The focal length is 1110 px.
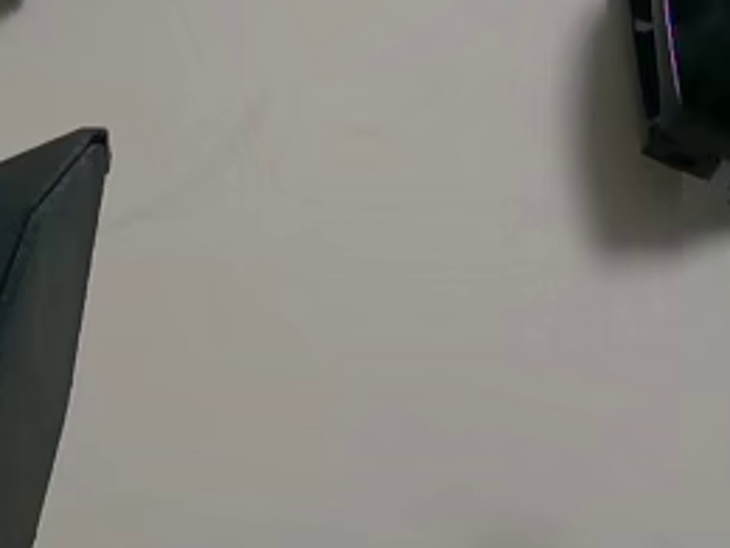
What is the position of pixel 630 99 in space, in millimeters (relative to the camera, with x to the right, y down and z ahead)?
(49, -32, 204)

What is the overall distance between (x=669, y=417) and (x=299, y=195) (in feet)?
0.22

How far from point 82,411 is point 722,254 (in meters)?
0.10

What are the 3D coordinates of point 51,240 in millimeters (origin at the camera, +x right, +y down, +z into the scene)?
(-29, -3, 104)

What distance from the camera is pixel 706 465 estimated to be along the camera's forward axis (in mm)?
162

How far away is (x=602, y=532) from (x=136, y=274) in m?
0.08

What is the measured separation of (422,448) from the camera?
160 mm

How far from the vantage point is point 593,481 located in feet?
0.52

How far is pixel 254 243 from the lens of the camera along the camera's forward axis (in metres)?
0.18

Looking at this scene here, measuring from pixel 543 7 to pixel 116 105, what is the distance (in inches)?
3.36

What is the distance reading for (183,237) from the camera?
17.7 cm

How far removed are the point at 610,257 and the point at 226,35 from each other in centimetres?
8.0

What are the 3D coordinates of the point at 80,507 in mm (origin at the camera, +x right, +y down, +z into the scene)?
(-38, 30, 151)

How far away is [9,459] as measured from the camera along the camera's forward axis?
0.299 ft

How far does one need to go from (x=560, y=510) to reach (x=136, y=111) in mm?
96

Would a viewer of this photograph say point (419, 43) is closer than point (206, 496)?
No

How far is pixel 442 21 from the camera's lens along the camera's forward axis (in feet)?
0.69

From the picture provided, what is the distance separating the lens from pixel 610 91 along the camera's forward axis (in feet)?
0.67

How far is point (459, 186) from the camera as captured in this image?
18.8 centimetres
